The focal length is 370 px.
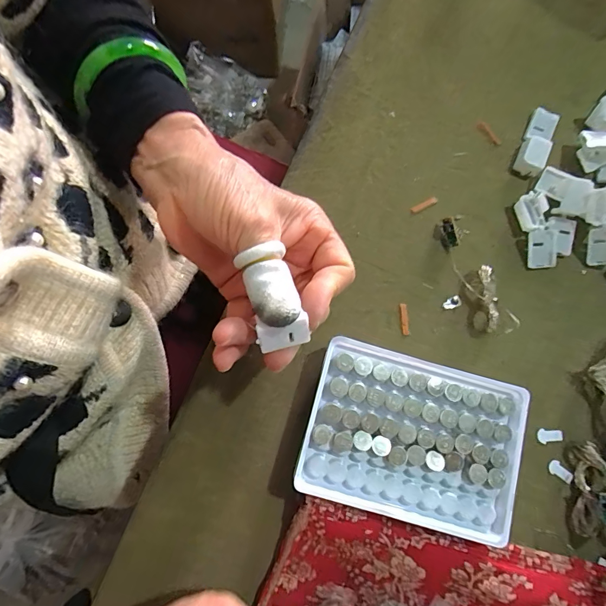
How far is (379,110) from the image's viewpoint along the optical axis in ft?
0.969

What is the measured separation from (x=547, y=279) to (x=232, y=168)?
0.783ft

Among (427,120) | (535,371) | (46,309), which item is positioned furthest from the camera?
(427,120)

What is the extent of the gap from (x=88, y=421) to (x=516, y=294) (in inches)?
12.71

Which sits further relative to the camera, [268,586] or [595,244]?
[595,244]

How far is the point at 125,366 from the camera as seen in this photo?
0.886ft

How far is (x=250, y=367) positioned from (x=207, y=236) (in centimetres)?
9.9

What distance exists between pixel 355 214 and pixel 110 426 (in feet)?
0.862

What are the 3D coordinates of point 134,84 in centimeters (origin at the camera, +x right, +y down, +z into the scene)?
(-9.9, -12.9, 22.0)

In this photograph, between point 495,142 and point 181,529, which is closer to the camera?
point 181,529

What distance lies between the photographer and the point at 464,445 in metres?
0.227

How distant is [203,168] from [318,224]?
6.7cm

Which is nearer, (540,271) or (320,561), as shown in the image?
(320,561)

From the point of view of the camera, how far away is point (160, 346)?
11.47 inches

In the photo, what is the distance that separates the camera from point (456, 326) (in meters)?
0.269

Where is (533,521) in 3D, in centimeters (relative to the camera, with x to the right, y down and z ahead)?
(15.4, 14.6, 25.0)

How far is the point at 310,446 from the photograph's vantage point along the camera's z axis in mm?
229

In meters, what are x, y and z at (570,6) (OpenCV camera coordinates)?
(0.229, -0.255, 0.321)

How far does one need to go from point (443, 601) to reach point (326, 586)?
7.3 centimetres

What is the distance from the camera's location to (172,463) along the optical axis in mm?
243

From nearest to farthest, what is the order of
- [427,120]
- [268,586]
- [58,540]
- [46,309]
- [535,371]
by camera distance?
1. [46,309]
2. [268,586]
3. [535,371]
4. [427,120]
5. [58,540]

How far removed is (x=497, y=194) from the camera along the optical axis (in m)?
0.288

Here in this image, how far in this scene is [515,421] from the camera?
0.234 metres
